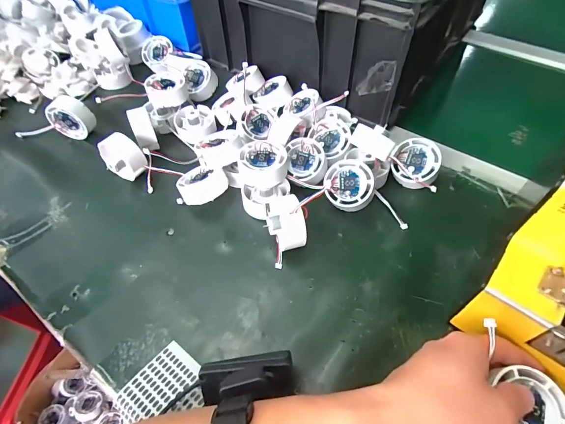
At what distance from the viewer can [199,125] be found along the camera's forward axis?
47.0 centimetres

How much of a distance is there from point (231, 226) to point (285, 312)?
0.117m

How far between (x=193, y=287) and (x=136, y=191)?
0.162 m

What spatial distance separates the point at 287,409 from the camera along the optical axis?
8.22 inches

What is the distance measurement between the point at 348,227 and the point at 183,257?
7.19 inches

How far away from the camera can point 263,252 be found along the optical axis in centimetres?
36.3

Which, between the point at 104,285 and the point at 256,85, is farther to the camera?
the point at 256,85

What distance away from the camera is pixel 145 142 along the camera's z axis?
0.434m

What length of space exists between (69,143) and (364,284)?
44.0 centimetres

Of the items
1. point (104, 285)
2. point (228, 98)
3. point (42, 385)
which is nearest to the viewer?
point (104, 285)

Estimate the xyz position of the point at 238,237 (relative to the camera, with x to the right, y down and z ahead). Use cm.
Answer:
(-4.9, 2.8, 37.5)

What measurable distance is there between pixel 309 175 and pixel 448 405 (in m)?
0.259

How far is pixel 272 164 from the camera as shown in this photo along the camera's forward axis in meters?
0.367

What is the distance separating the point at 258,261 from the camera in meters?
0.358

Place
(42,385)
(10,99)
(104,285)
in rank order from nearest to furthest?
1. (104,285)
2. (10,99)
3. (42,385)

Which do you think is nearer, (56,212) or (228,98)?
(56,212)

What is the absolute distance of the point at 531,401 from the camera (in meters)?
0.234

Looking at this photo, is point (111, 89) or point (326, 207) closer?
point (326, 207)

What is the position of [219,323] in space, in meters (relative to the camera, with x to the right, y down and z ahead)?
(-0.058, 0.103, 0.315)

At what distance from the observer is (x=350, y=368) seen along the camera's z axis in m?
0.285

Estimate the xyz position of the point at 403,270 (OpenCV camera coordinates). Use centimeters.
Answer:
(12.0, 5.8, 33.8)

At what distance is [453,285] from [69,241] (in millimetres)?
414

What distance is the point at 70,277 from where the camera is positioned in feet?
1.160
